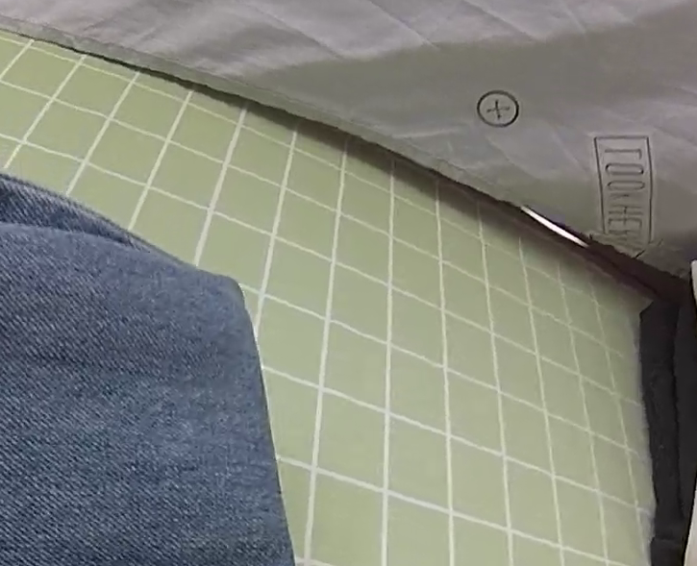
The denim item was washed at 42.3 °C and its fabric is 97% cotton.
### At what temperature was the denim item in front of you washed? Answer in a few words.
42.3 °C

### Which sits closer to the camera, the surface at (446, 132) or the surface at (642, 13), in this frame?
the surface at (642, 13)

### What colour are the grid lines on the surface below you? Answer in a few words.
White

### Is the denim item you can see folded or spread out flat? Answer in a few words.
It looks folded

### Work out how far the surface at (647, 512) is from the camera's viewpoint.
0.423m

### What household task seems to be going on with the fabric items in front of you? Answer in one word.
Folding

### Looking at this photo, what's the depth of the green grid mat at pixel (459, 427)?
0.384m

